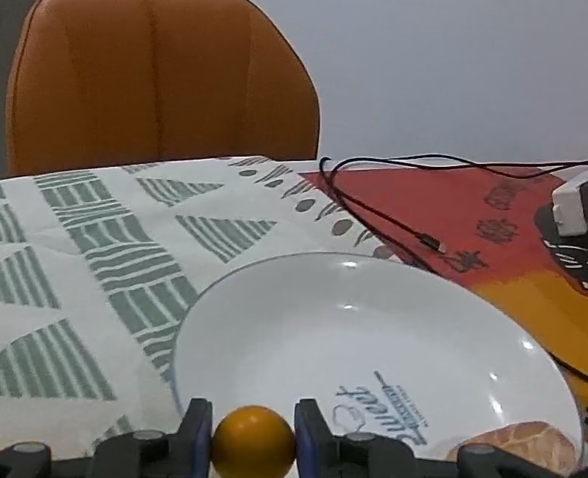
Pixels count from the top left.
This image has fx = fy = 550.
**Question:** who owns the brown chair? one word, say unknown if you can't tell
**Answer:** Unknown

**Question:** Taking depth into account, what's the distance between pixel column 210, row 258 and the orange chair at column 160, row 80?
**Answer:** around 450 mm

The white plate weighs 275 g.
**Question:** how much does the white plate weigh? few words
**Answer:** 275 g

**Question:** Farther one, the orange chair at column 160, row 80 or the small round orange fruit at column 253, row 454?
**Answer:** the orange chair

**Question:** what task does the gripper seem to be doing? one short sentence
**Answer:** It seems to be moving a small round orange object to or from the white plate.

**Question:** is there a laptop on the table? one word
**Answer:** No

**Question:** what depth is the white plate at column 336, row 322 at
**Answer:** around 305 mm

